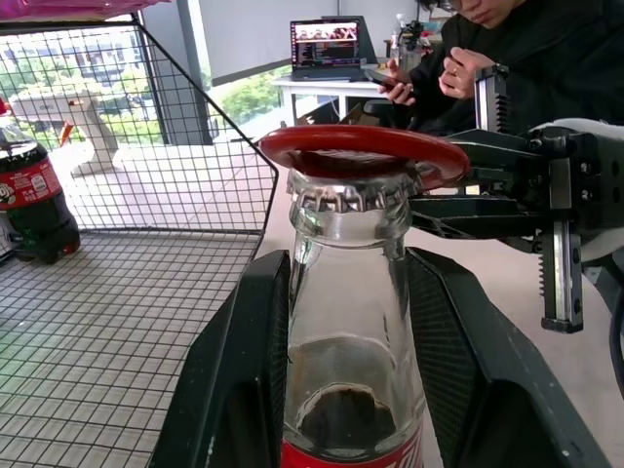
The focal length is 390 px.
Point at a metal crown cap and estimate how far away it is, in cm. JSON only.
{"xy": [380, 192], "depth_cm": 8.1}
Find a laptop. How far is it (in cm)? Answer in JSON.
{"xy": [324, 44], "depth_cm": 165.3}
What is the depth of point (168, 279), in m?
0.33
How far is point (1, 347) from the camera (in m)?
0.27
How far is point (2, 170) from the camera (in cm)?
30.0
